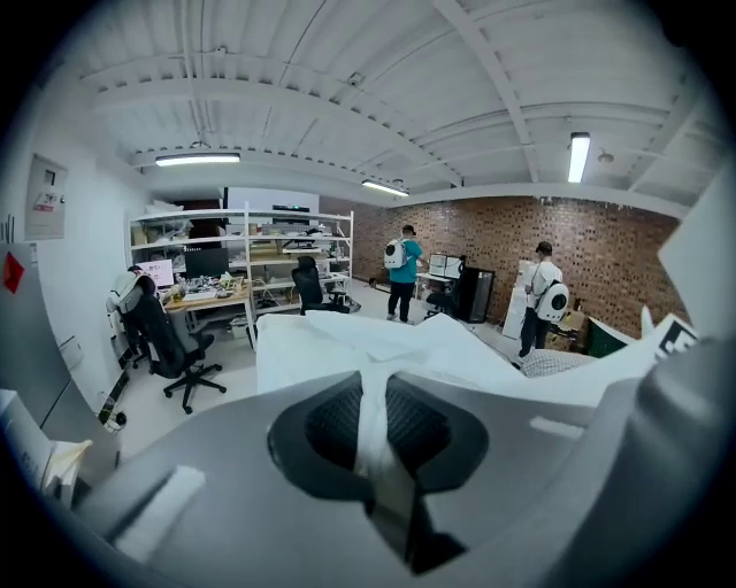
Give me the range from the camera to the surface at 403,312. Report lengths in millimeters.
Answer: 2598 mm
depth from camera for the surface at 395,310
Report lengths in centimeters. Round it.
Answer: 273 cm
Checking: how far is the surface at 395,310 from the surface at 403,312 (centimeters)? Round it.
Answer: 17 cm
